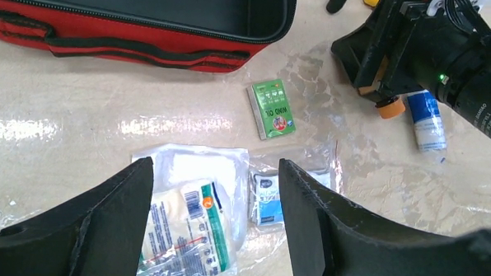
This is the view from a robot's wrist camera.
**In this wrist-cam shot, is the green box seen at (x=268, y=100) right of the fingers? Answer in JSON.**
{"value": true}

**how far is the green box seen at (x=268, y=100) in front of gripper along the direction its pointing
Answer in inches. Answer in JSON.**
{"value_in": 6}

